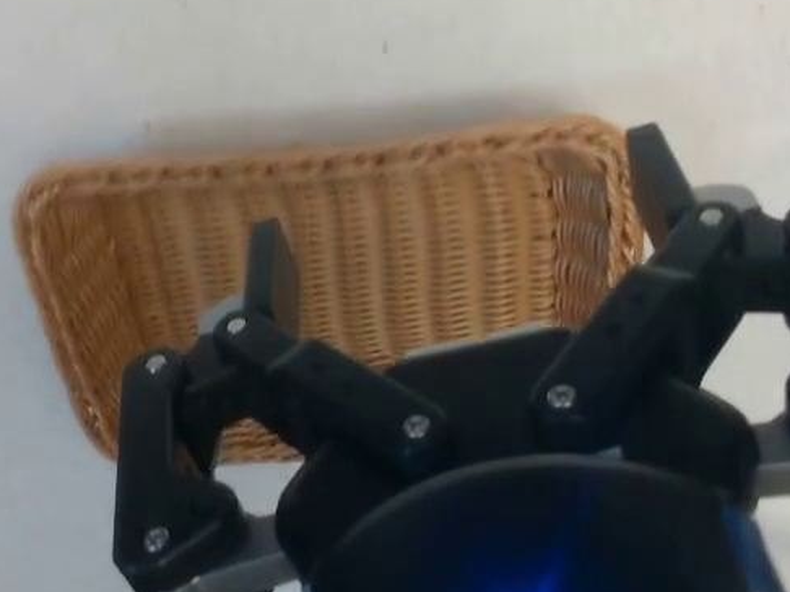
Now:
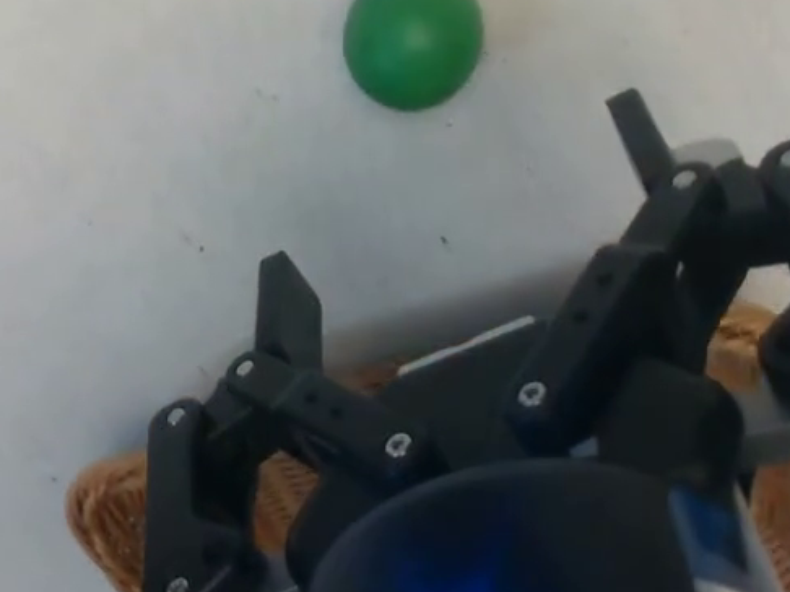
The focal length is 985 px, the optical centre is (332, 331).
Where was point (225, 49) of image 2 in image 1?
out of view
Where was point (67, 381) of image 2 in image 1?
[20, 110]
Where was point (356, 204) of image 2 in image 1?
out of view
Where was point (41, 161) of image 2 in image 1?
out of view
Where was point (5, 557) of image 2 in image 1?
out of view
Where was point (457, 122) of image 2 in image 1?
out of view
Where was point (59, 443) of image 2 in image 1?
out of view
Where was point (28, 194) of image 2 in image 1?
out of view
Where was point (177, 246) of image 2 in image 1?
out of view
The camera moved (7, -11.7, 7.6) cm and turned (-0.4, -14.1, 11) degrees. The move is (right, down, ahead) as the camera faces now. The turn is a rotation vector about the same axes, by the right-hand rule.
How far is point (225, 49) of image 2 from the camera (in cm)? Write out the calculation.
Match in image 1: out of view, so can't triangulate
Estimated depth ≈ 33.7 cm
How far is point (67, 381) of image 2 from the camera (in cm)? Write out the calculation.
Match in image 1: (20, 110)
Lens distortion: small
With the camera's turn undone = (20, 110) rotated by (0.4, 14.1, -11) degrees = (236, 152)
Disparity in y = 152 - 381 = -229 px
Pixels from centre = 152 - 331 = -179 px
Depth = (focal length × move down - pixels from centre × move ahead) / disparity = (985 × (-11.7) - (-179) × 7.6) / (-229) = (-11524.5 - (-1360.4)) / (-229) = -10164.1 / (-229) = 44.4 cm
